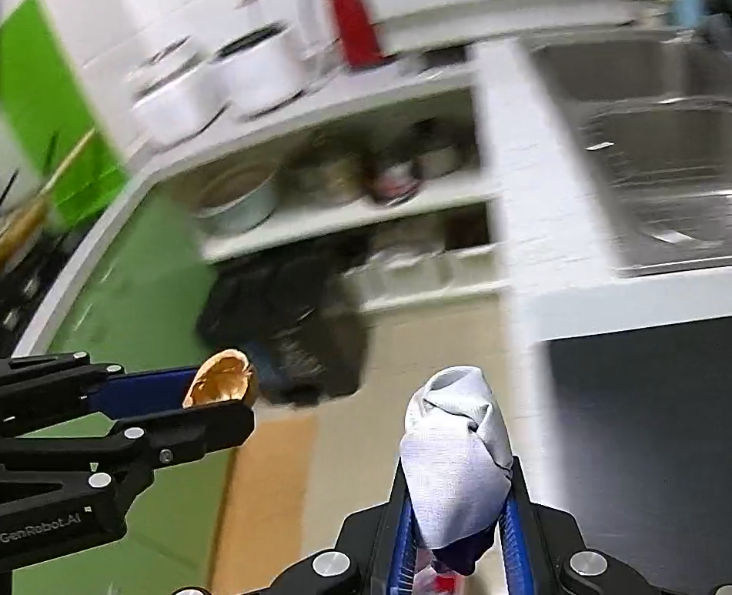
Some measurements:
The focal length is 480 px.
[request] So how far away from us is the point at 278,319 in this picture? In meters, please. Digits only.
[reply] 1.20
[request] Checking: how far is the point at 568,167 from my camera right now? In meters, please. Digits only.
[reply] 0.45
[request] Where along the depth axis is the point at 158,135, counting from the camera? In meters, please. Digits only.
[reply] 1.27
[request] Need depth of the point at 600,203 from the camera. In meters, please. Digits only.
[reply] 0.39
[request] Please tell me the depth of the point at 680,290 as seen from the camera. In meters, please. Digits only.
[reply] 0.30
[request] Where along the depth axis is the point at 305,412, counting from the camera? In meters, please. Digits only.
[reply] 1.43
